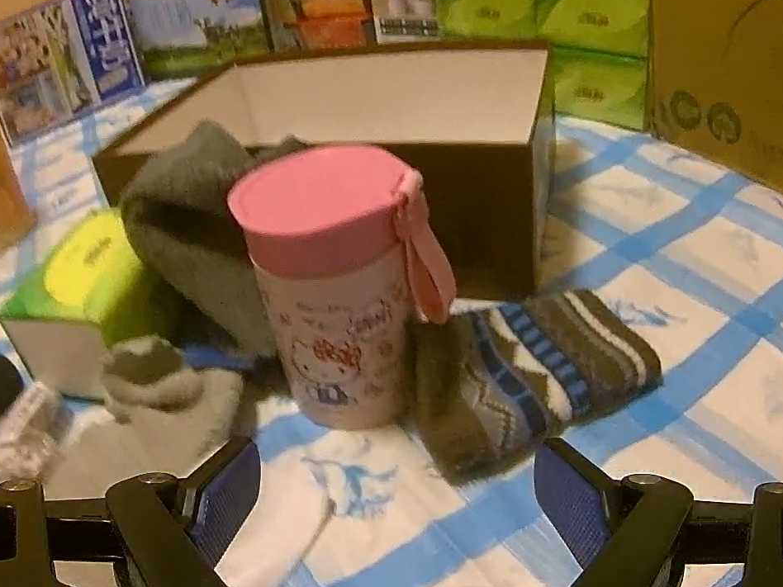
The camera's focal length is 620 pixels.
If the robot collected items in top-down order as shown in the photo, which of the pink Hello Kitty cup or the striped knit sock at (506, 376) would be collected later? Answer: The striped knit sock.
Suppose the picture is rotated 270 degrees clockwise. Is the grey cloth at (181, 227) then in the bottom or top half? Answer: Bottom.
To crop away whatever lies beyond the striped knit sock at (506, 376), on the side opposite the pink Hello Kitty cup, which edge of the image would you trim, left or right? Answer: Right.
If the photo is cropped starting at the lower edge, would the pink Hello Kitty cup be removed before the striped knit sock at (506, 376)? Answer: No.
